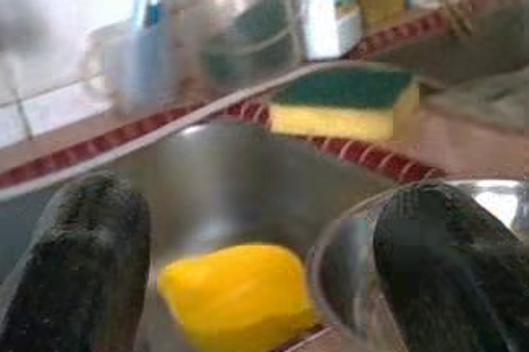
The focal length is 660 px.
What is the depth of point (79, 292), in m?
0.07
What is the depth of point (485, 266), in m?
0.08
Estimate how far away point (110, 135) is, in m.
0.59
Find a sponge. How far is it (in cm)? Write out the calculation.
Position in the image: (352, 102)
Opposite edges: (271, 103), (416, 103)
Apparent span = 416 - 271 = 145 px
Physical span: about 10.8 cm
Depth = focal length * physical span / apparent span = 660 * 10.8 / 145 = 49.2 cm
